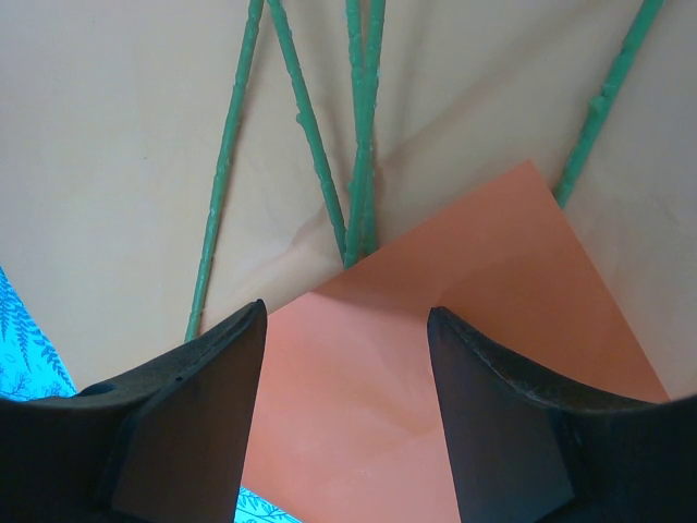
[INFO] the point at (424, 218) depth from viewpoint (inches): 6
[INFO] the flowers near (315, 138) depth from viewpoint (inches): 6
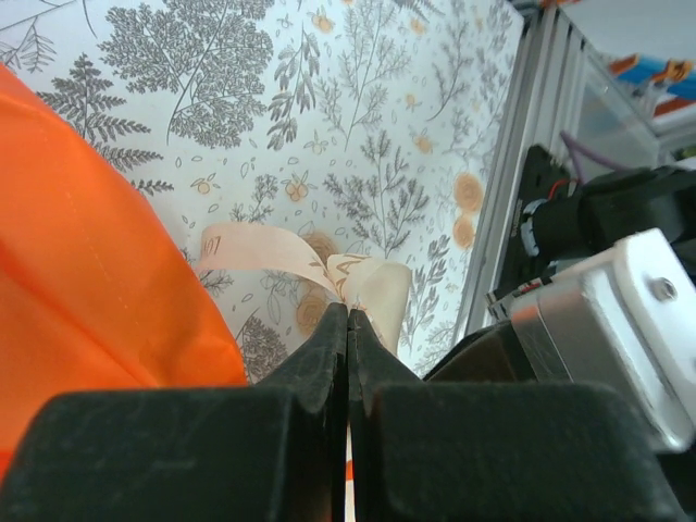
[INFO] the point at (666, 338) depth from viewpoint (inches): 4
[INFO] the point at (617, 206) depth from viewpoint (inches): 13
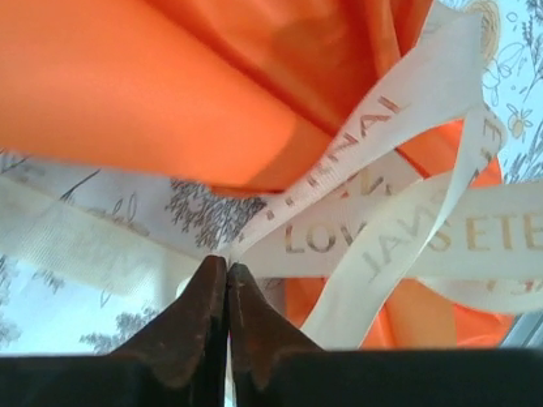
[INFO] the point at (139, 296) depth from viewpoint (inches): 8
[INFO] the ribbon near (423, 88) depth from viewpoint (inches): 6
